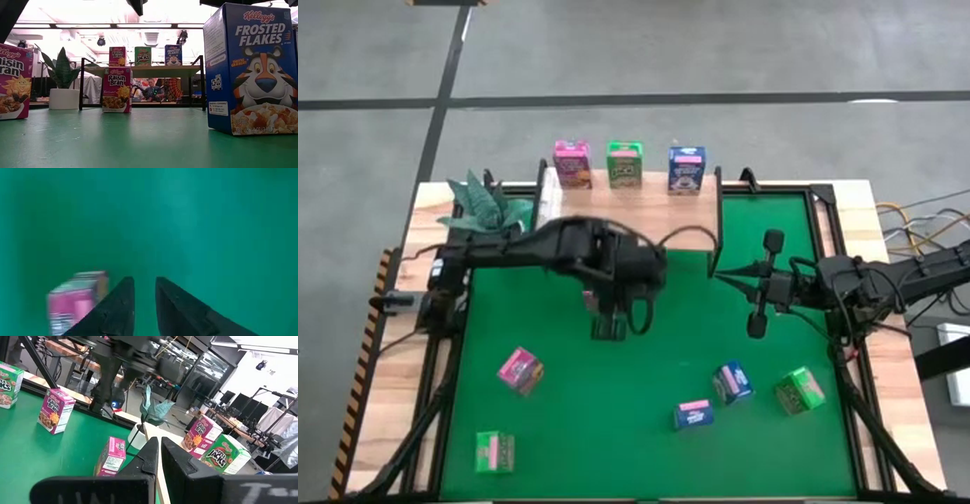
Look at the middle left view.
(1) Tell me the distance between pixel (131, 210) and the upright pink box at pixel (77, 301).
Solution: Estimated: 6.3 in.
(2) In terms of distance from the camera, does the upright pink box at pixel (77, 301) exceed pixel (258, 175)? True or false?
Solution: false
(3) Give the depth of pixel (11, 284) relative to the camera.
Solution: Somewhere near 13.8 in.
(4) What's the distance to pixel (206, 225) from the camera position?
Solution: Around 13.6 in.
(5) In this picture, how far from the camera is pixel (131, 210)?
Solution: 13.4 in, roughly.
(6) How far does pixel (2, 171) lie from the point of view of this shot?
Solution: Depth: 13.0 in.
(7) Estimate the camera's range to pixel (221, 208).
Solution: Somewhere near 13.5 in.
